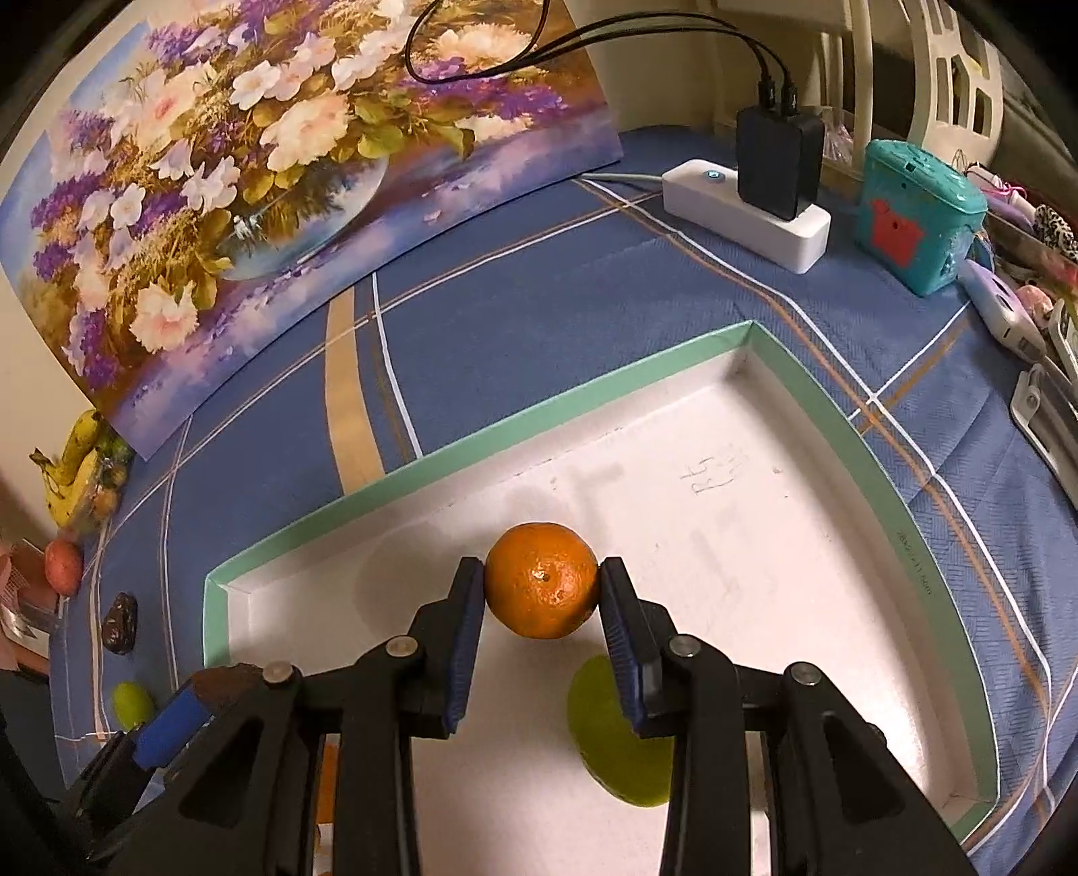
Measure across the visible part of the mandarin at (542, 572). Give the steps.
Physical size ≈ 3.4 cm
Opposite edges: (542, 523), (542, 639)
Size in pixels = 639 − 523 = 116 px
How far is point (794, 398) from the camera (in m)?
0.137
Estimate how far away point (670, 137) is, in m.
0.316
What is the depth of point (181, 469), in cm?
25.6
